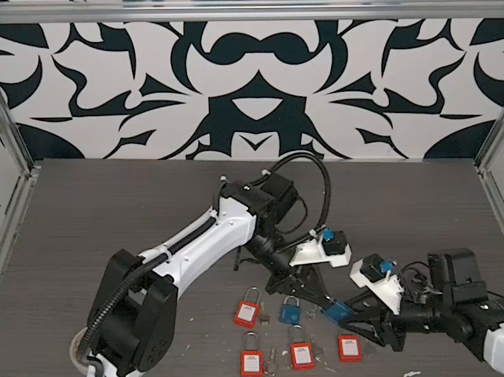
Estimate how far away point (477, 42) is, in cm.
104.4
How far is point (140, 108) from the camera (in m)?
1.17
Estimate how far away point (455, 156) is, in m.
1.27
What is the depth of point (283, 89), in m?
1.14
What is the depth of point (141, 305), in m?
0.55
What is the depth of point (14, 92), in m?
1.12
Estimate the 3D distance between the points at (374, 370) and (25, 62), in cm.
97.3
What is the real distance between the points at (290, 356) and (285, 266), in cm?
22.4
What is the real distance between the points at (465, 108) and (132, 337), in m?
0.99
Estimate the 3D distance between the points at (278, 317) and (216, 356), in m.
0.15
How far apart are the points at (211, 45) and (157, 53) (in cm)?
12.0
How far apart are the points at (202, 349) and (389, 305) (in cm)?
37.7
